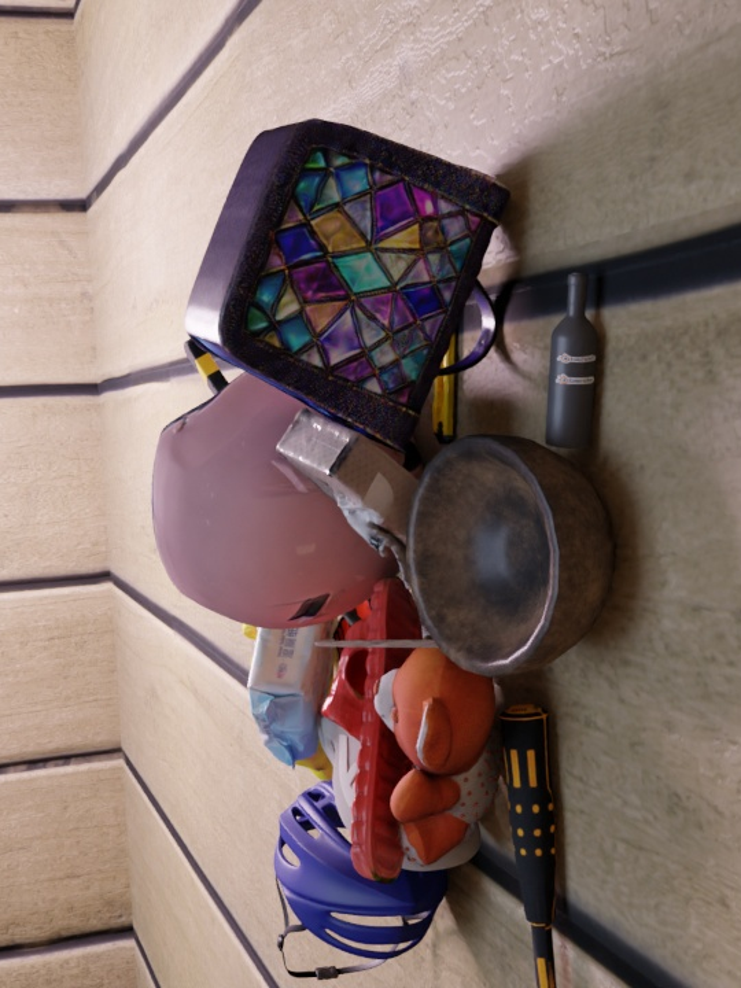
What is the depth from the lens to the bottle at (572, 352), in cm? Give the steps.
Edges: (581, 272), (568, 454)
Actual size parallel to the image plane ~ 12.0 cm
Size in pixels = sqrt((581 - 568)**2 + (454 - 272)**2) = 182 px
Focal length ~ 1260 px
Depth = focal length * actual size / size in pixels = 1260 * 12.0 / 182 = 83.1 cm
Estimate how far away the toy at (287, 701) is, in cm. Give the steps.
Edges: (327, 622), (320, 779)
Actual size parallel to the image plane ~ 16.9 cm
Size in pixels = sqrt((327 - 320)**2 + (779 - 622)**2) = 157 px
Depth = focal length * actual size / size in pixels = 1260 * 16.9 / 157 = 135.6 cm
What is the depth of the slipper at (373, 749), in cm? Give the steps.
Edges: (385, 580), (364, 877)
Actual size parallel to the image plane ~ 23.9 cm
Size in pixels = sqrt((385 - 364)**2 + (877 - 580)**2) = 298 px
Depth = focal length * actual size / size in pixels = 1260 * 23.9 / 298 = 101.1 cm
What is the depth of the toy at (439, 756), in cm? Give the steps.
Edges: (431, 647), (431, 869)
Actual size parallel to the image plane ~ 16.9 cm
Size in pixels = 869 - 647 = 222 px
Depth = focal length * actual size / size in pixels = 1260 * 16.9 / 222 = 95.9 cm
